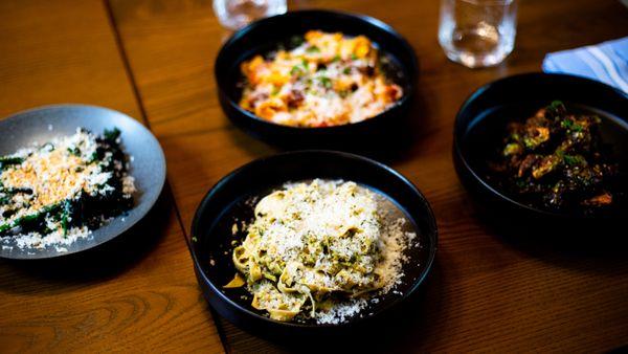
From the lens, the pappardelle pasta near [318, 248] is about 0.77 m away.
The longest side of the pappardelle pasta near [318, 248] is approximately 0.17 m.
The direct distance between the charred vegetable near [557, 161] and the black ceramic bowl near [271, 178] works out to 0.27 m.
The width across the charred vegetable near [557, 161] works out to 0.11 m.
